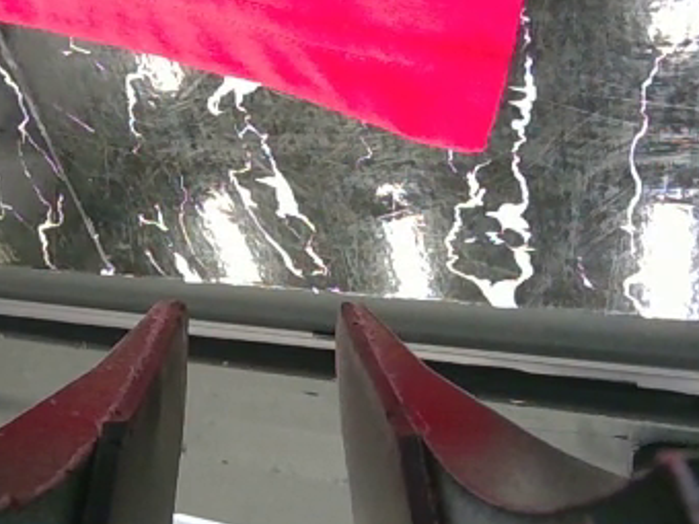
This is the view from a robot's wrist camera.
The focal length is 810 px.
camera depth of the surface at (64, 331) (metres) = 0.331
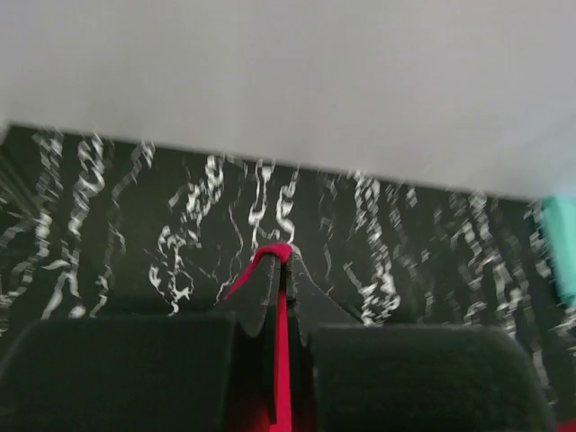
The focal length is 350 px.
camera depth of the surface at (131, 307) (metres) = 0.396
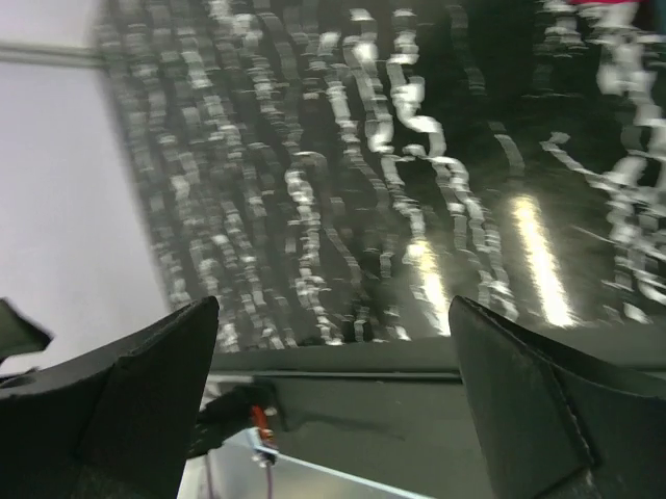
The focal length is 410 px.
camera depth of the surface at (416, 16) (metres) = 0.307
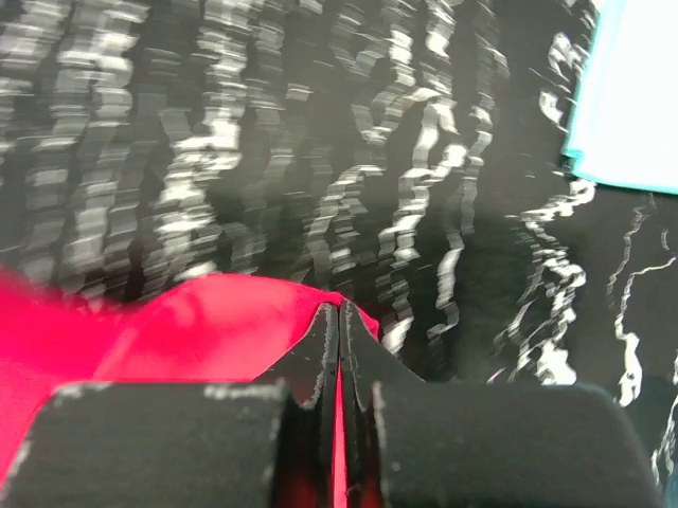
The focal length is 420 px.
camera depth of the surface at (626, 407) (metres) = 0.308
